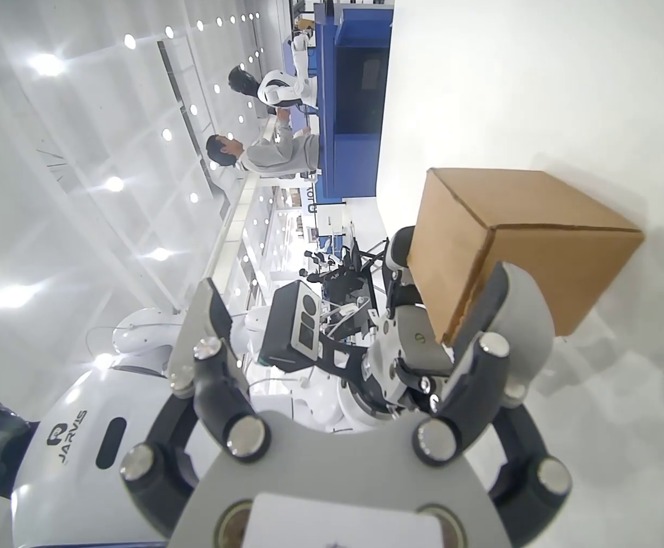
Q1. Tell me: the carton seen at 524,248 or the spot at pixel 546,372, which is nearer the camera? Answer in a sentence.
A1. The carton seen at 524,248 and the spot at pixel 546,372 differ in depth, and the closer of them is the carton seen at 524,248.

Q2. I want to know how far the spot at pixel 551,21 is from the camera. Answer in a sentence.
A2. The camera sees the spot at pixel 551,21 at a depth of 135 mm.

Q3. Which sits further from the lens, the spot at pixel 544,151 or the spot at pixel 516,277? Answer in a sentence.
A3. Checking the spot at pixel 516,277 against the spot at pixel 544,151, the farther from the camera turns out to be the spot at pixel 544,151.

Q4. How far back from the lens is the spot at pixel 568,35? Answer in a sentence.
A4. Relative to the camera, the spot at pixel 568,35 sits at a depth of 127 mm.

Q5. Please estimate how far the carton seen at 524,248 lies from the spot at pixel 514,194. Answer in a sentence.
A5. A straight line from the carton seen at 524,248 to the spot at pixel 514,194 would be 37 mm long.

Q6. Range to the spot at pixel 514,194? Answer in a sentence.
A6. From the viewpoint of this photo, the spot at pixel 514,194 is 132 mm away.

